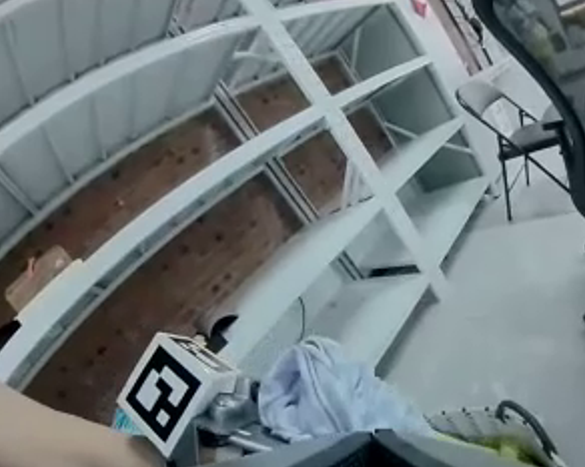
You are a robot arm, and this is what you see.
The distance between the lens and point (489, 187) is 169 cm.
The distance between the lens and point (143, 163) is 141 cm.
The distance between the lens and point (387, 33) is 172 cm.
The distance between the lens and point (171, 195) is 84 cm.
